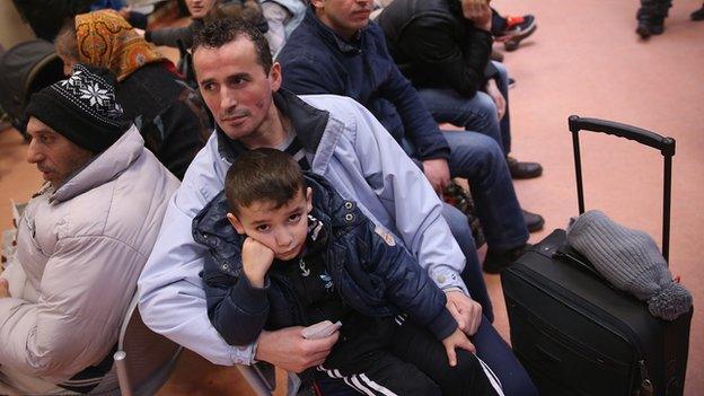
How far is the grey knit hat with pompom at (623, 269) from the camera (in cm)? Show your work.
Edges: (582, 213), (685, 313)
Real size ≈ 32.6 cm
Size in pixels = √((685 − 582)² + (313 − 213)²) = 144 px
Focal length ≈ 580 px
Depth = focal length × real size / size in pixels = 580 × 32.6 / 144 = 131.3 cm
